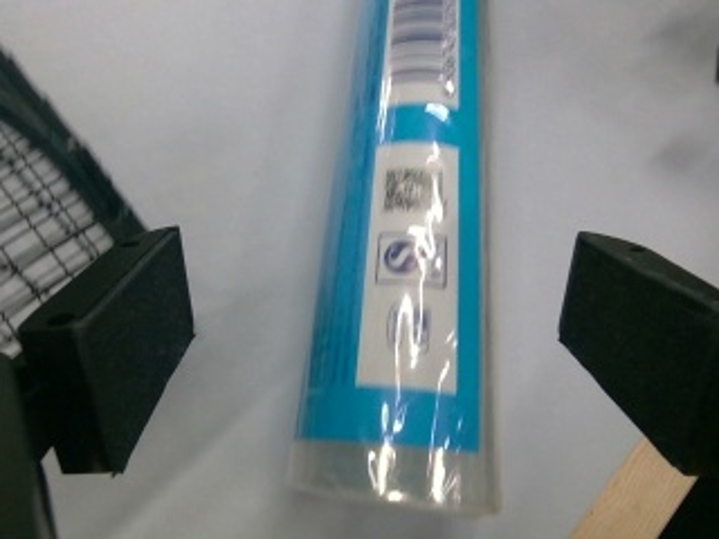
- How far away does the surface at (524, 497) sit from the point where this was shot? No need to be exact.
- Approximately 170 millimeters
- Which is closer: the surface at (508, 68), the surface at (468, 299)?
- The surface at (468, 299)
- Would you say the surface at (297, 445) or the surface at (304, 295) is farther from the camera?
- The surface at (304, 295)
